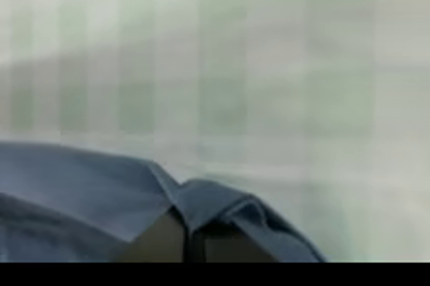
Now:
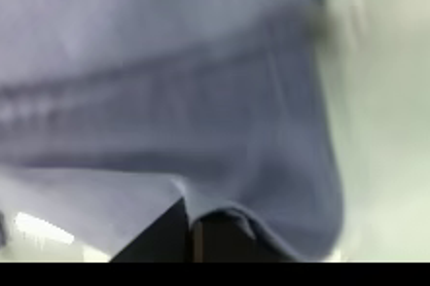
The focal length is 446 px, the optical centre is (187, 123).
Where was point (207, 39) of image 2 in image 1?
out of view
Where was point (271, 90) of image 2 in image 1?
out of view
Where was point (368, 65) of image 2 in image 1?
out of view
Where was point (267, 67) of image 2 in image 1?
out of view
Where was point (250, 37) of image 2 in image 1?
out of view
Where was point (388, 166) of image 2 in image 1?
out of view
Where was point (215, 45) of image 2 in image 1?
out of view
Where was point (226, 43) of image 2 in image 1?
out of view
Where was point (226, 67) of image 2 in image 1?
out of view
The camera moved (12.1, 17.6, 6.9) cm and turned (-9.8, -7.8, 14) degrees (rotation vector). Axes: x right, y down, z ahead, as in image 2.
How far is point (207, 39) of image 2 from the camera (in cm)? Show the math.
Match in image 1: out of view, so can't triangulate
Estimated depth ~ 22.0 cm
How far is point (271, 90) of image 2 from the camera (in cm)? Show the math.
Match in image 1: out of view, so can't triangulate
Estimated depth ~ 20.9 cm
